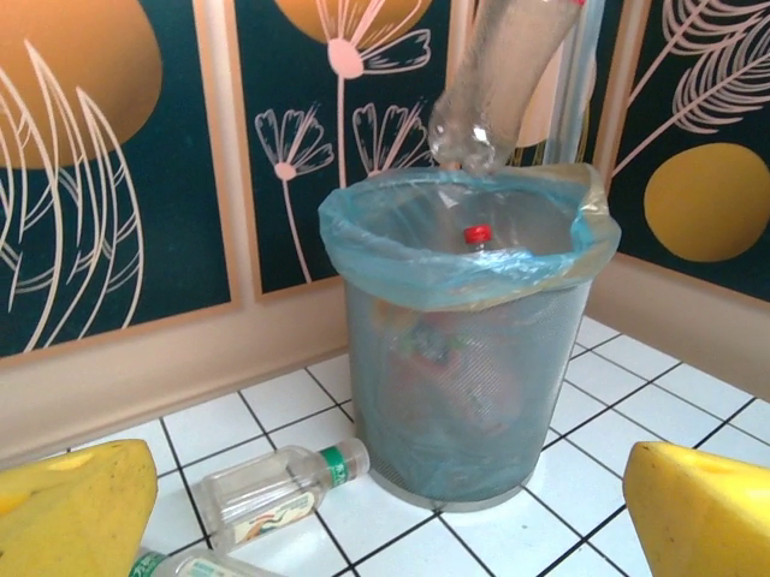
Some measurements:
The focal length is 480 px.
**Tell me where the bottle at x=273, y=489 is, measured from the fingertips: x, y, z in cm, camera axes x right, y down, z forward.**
(-10.0, 14.6, 33.7)

